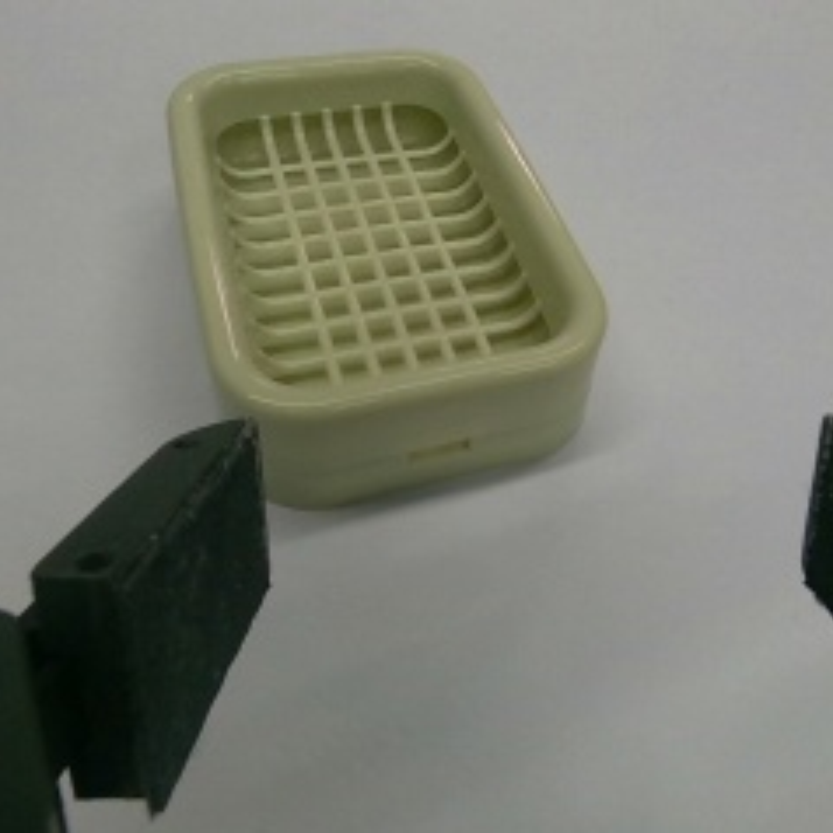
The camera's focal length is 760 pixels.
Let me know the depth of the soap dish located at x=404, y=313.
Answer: 7.0 in
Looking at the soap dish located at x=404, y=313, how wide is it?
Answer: 3.3 in
